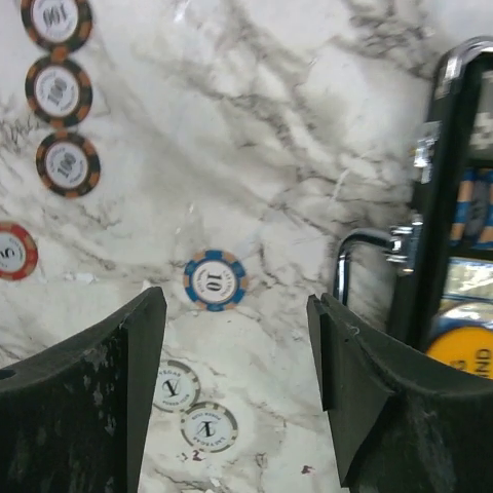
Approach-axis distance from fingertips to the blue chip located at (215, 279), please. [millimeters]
I'd say 67 mm.
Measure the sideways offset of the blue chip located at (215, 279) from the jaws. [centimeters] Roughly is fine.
It comes to 2 cm left.
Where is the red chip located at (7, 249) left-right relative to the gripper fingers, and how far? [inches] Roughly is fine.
About 6 in left, I think.
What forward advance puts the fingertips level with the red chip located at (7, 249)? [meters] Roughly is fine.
0.09 m.
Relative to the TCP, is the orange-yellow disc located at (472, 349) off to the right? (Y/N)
Y.
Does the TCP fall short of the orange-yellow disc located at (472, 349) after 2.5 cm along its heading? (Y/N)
N.
